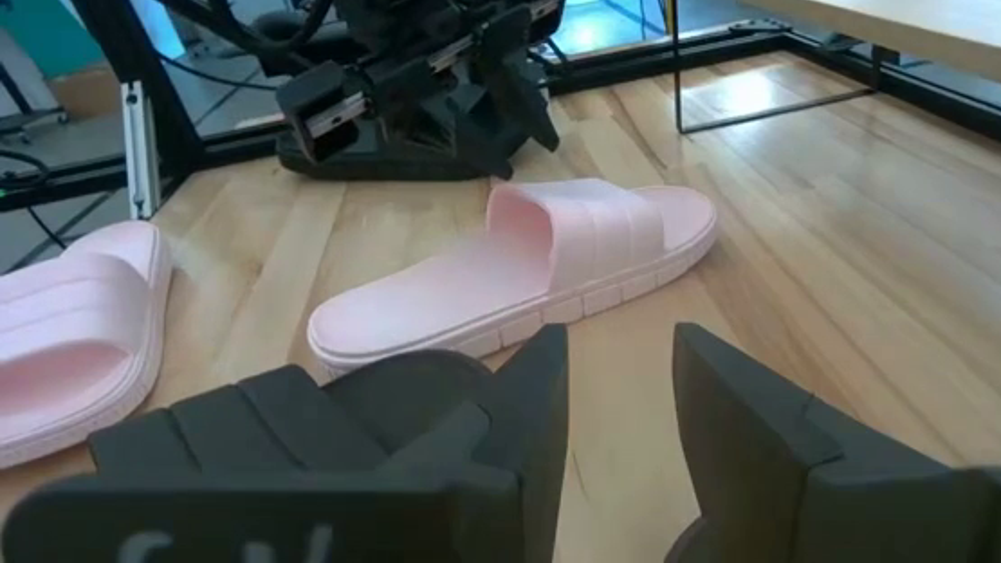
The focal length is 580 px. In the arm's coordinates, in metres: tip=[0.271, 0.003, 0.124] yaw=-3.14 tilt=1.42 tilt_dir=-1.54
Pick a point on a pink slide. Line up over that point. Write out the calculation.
Pink slide: pixel (587, 240)
Going straight down, the gripper lands: below the image
Gap right in the image ≈ -0.021 m
Gap up in the image ≈ 0.195 m
Image right, in the arm's axes = (cos(yaw), sin(yaw)) = (cos(-3.14), sin(-3.14)) = (-1.000, -0.002)
Image up, in the arm's axes = (-sin(yaw), cos(yaw)) = (0.002, -1.000)
Move = gap right × image right + gap up × image up = -0.021 × (-1.000, -0.002) + 0.195 × (0.002, -1.000) = (0.021, -0.195) m
Goal = tip + move = (0.271, 0.003) + (0.021, -0.195) = (0.292, -0.192) m
Distance to move = √(0.021² + (-0.195)²) = 0.196 m
Lined up to begin with (within 0.02 m)? 0.196 ≥ 0.02, so no
